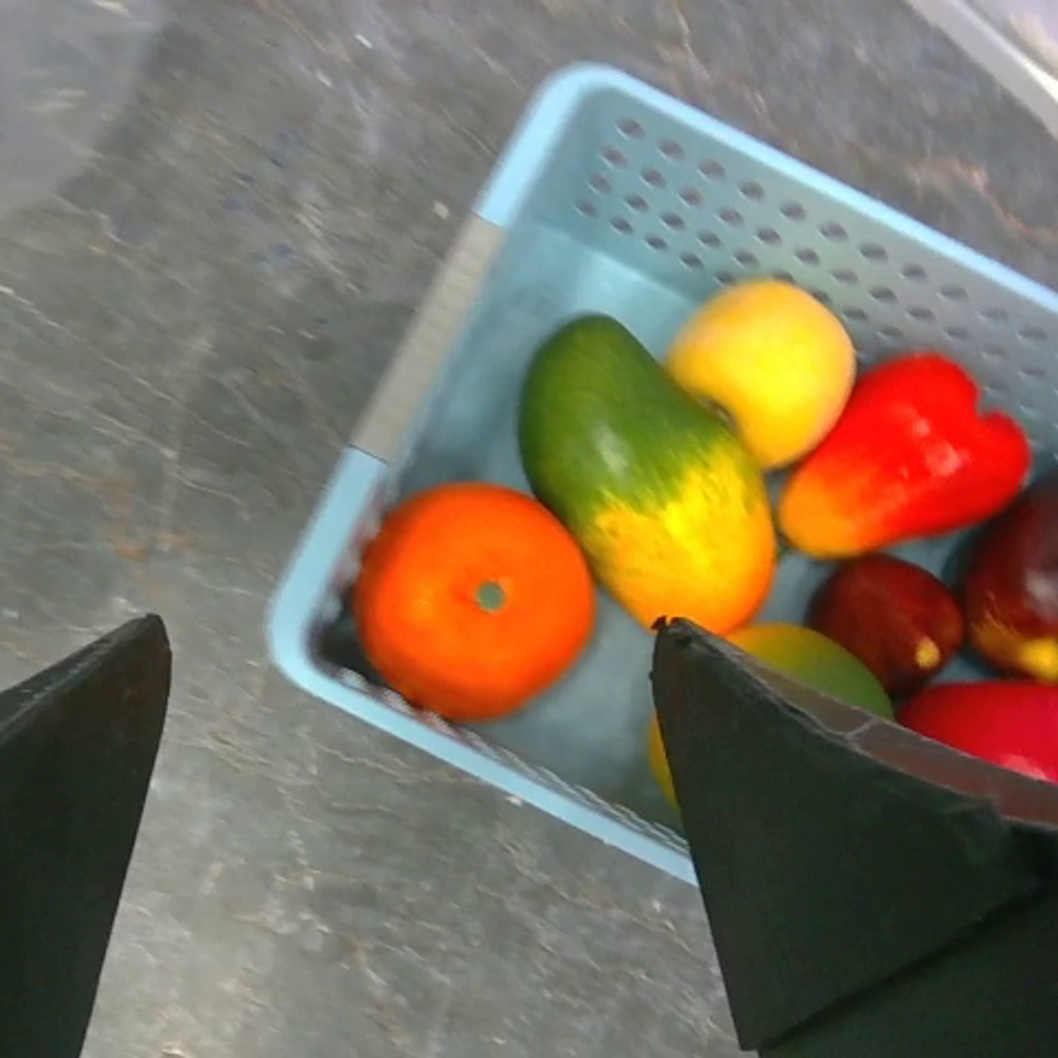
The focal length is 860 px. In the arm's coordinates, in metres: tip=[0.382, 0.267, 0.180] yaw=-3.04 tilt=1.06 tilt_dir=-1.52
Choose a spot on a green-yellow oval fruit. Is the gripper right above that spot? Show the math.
Green-yellow oval fruit: pixel (646, 474)
Spot straight below the gripper: (372, 650)
Error right in the picture ≈ 0.085 m
Error up in the picture ≈ 0.055 m
Picture right, in the arm's axes = (cos(yaw), sin(yaw)) = (cos(-3.04), sin(-3.04)) = (-0.995, -0.101)
Picture up, in the arm's axes = (-sin(yaw), cos(yaw)) = (0.101, -0.995)
Move = error right × picture right + error up × picture up = 0.085 × (-0.995, -0.101) + 0.055 × (0.101, -0.995) = (-0.079, -0.063) m
Goal = tip + move = (0.382, 0.267) + (-0.079, -0.063) = (0.303, 0.204) m
Length of the move = √((-0.079)² + (-0.063)²) = 0.101 m
Lined up (within 0.02 m)? 0.101 ≥ 0.02, so no
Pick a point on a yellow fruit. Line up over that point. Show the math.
Yellow fruit: pixel (763, 351)
Spot straight below the gripper: (372, 650)
Error right in the picture ≈ 0.128 m
Error up in the picture ≈ 0.098 m
Picture right, in the arm's axes = (cos(yaw), sin(yaw)) = (cos(-3.04), sin(-3.04)) = (-0.995, -0.101)
Picture up, in the arm's axes = (-sin(yaw), cos(yaw)) = (0.101, -0.995)
Move = error right × picture right + error up × picture up = 0.128 × (-0.995, -0.101) + 0.098 × (0.101, -0.995) = (-0.117, -0.110) m
Goal = tip + move = (0.382, 0.267) + (-0.117, -0.110) = (0.265, 0.157) m
Length of the move = √((-0.117)² + (-0.110)²) = 0.161 m
Lined up before the move (within 0.02 m)? 0.161 ≥ 0.02, so no
